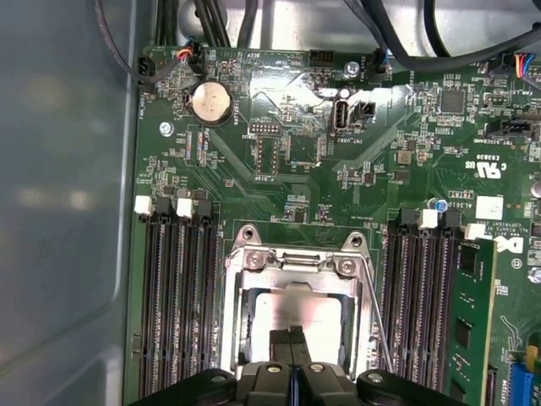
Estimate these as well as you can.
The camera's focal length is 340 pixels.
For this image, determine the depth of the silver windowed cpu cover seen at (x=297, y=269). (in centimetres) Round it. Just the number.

17

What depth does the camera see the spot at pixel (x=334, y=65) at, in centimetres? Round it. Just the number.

17

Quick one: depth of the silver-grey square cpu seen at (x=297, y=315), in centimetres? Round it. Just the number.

17

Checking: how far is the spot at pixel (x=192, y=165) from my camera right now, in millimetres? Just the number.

176

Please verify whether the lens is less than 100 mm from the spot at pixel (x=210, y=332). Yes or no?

No

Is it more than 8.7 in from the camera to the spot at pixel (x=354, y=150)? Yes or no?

No

